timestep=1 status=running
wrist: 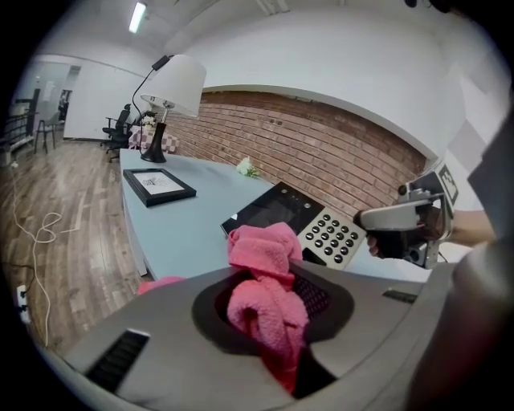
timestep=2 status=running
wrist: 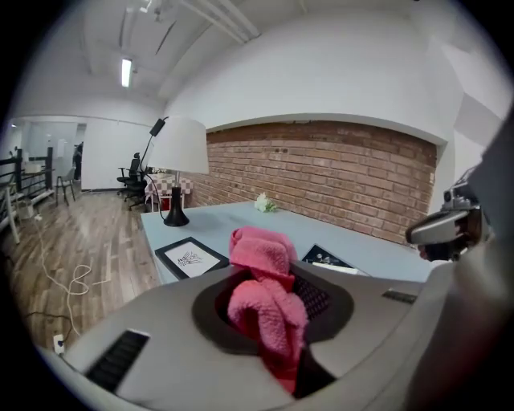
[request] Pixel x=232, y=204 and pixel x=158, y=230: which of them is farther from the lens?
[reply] Pixel x=232, y=204 is further.
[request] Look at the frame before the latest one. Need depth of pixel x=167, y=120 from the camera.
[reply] Its depth is about 153.1 cm.
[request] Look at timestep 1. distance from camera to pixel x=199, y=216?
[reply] Depth: 20.0 cm.
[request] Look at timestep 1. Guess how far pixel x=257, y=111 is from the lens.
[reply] 85.2 cm.
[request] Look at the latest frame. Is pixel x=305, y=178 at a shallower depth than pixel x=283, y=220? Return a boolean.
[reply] False
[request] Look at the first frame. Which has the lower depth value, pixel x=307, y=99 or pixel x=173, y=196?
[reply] Pixel x=173, y=196 is nearer.
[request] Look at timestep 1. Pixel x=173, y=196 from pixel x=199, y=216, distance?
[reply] Straight line: 6.6 cm.
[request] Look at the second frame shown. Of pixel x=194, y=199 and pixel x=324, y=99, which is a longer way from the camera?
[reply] My answer is pixel x=194, y=199.
